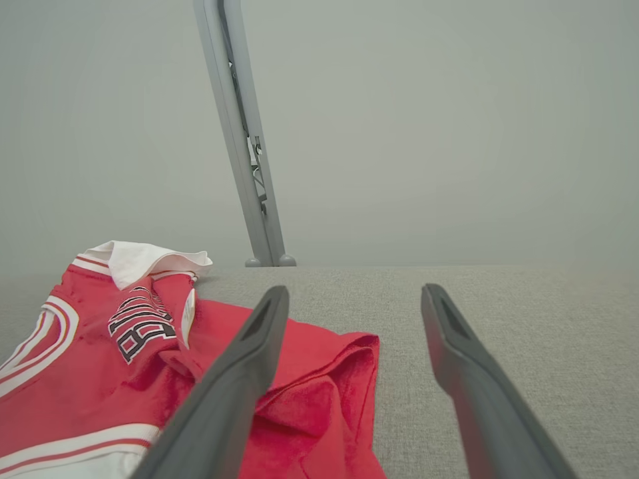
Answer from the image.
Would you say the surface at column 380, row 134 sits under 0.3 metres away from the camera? no
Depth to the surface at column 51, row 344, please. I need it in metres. about 0.309 metres
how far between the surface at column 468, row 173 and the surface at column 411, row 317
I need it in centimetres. about 40.6 centimetres
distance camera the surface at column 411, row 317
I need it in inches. about 11.7 inches
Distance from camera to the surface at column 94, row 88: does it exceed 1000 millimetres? no
